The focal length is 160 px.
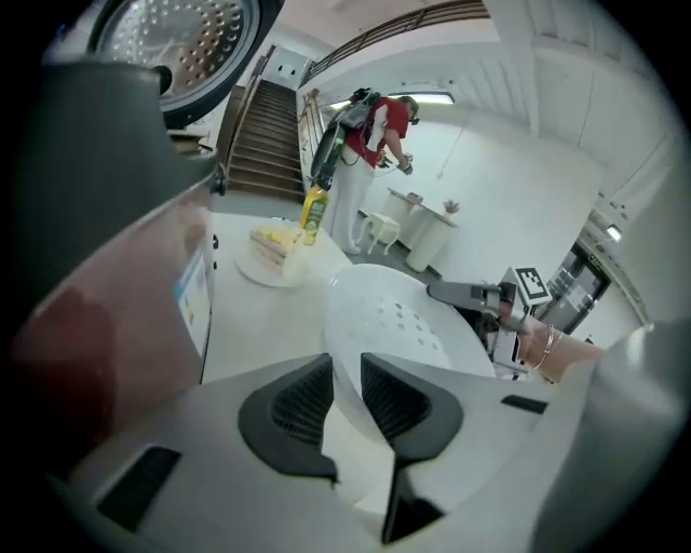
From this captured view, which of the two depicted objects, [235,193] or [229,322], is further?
[235,193]

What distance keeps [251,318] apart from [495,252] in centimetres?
237.3

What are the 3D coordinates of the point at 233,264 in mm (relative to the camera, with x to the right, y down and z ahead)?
(-208, -21, 268)

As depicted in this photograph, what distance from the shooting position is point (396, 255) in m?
2.30

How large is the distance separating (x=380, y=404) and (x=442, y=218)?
2.09 metres

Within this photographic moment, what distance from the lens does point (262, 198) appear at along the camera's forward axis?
6.602 feet

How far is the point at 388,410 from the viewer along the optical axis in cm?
7.8

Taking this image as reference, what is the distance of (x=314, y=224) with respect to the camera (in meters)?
0.39

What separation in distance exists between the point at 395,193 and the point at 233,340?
253.0cm

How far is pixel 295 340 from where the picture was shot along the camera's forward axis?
210 mm

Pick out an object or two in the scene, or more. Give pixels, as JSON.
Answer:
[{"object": "rice cooker", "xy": [97, 248]}]

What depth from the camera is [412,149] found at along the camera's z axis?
221.7 centimetres

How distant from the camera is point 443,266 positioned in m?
2.06

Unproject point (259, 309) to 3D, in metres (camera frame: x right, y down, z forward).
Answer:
(-0.129, 0.051, 0.225)

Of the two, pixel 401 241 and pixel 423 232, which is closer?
pixel 423 232

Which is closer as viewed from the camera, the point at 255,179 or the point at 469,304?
the point at 469,304

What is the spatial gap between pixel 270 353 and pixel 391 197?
255.7 cm

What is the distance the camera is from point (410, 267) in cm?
212.4
